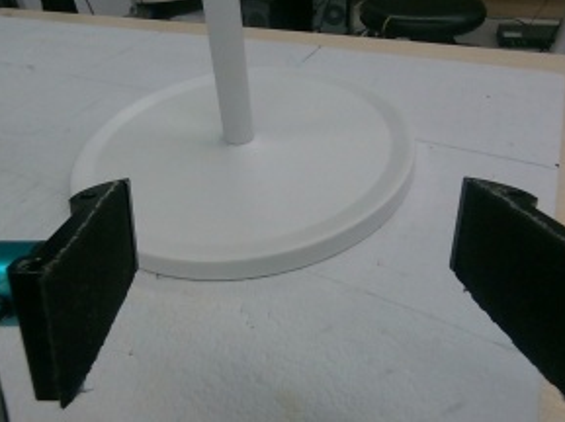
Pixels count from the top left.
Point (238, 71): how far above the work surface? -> Its height is 5.6 cm.
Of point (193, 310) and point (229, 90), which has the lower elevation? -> Point (193, 310) is lower.
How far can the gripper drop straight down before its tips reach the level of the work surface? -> The drop is 7.4 cm.
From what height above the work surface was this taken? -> It's 14.8 cm up.
